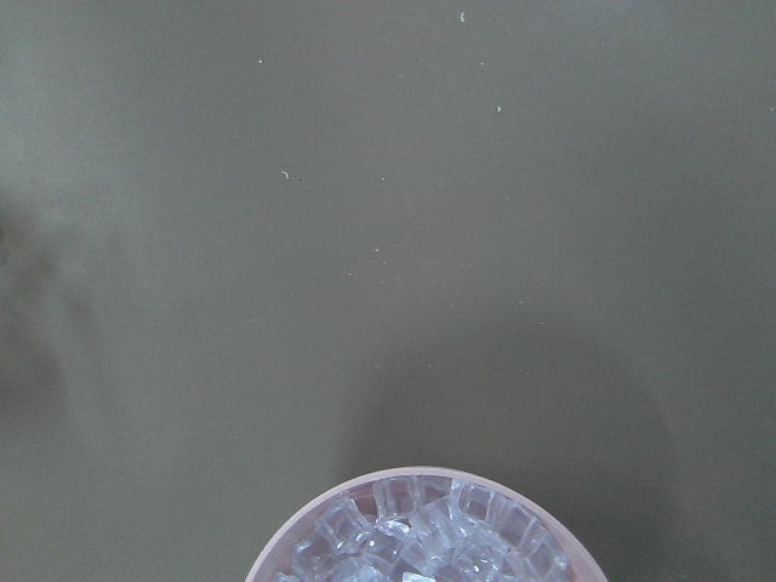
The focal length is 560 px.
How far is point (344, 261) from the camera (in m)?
0.386
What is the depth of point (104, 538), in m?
0.387
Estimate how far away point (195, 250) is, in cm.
39.7
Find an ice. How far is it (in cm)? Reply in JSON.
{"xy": [394, 497], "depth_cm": 30.7}
